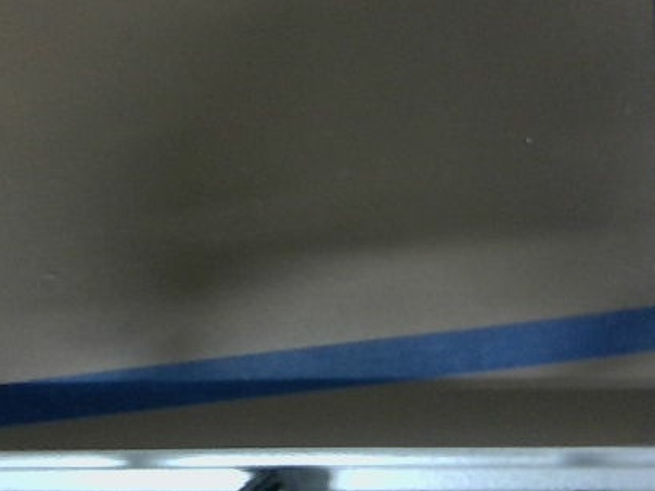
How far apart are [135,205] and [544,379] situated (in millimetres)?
96

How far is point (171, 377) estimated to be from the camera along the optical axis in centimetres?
16.4

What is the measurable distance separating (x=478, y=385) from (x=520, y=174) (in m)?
0.046

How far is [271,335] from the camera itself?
16.3 centimetres

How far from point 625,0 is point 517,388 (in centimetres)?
8.3

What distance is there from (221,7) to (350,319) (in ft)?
0.232

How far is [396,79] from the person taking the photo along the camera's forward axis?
0.155 m

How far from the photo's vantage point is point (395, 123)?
0.156 m

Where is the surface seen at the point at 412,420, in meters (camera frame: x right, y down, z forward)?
(0.019, 0.038, 0.166)

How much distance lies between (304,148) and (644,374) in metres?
0.087

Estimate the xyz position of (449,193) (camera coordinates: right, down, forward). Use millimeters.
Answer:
(25, -11, 158)

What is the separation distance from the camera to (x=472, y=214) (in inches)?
6.26

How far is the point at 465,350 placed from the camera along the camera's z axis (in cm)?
16.3

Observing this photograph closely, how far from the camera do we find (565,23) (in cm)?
15.3

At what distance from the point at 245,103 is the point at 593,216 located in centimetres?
7.6

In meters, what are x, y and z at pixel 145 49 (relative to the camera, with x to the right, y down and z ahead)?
(-0.038, -0.041, 0.154)

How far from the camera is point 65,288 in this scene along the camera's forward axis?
16.1cm

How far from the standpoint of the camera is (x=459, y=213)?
0.159 meters
